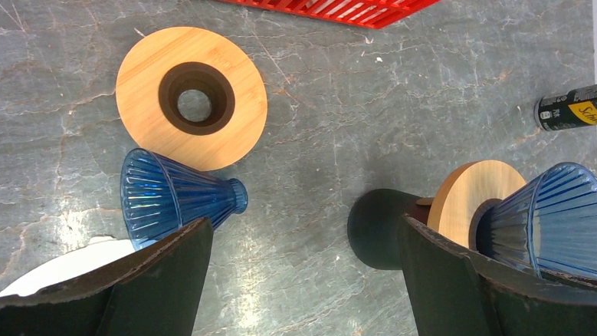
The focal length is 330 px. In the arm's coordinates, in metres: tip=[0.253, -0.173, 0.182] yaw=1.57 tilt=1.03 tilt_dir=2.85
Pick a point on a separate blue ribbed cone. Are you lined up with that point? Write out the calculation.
Separate blue ribbed cone: pixel (174, 199)
Spot straight below the gripper: (225, 220)
Error right in the image ≈ -0.049 m
Error up in the image ≈ 0.014 m
Image right, in the arm's axes = (cos(yaw), sin(yaw)) = (cos(1.57), sin(1.57)) = (0.001, 1.000)
Image up, in the arm's axes = (-sin(yaw), cos(yaw)) = (-1.000, 0.001)
Move = error right × image right + error up × image up = -0.049 × (0.001, 1.000) + 0.014 × (-1.000, 0.001) = (-0.014, -0.049) m
New position = tip + move = (0.253, -0.173) + (-0.014, -0.049) = (0.239, -0.222) m
Length of the move = √((-0.014)² + (-0.049)²) = 0.051 m
Lined up (within 0.02 m)? 0.051 ≥ 0.02, so no
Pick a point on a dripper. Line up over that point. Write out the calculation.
Dripper: pixel (569, 219)
Spot straight below the gripper: (225, 220)
Error right in the image ≈ 0.202 m
Error up in the image ≈ 0.001 m
Image right, in the arm's axes = (cos(yaw), sin(yaw)) = (cos(1.57), sin(1.57)) = (0.001, 1.000)
Image up, in the arm's axes = (-sin(yaw), cos(yaw)) = (-1.000, 0.001)
Move = error right × image right + error up × image up = 0.202 × (0.001, 1.000) + 0.001 × (-1.000, 0.001) = (-0.001, 0.202) m
New position = tip + move = (0.253, -0.173) + (-0.001, 0.202) = (0.252, 0.029) m
Length of the move = √((-0.001)² + 0.202²) = 0.202 m
Lined up to begin with (within 0.02 m)? 0.202 ≥ 0.02, so no
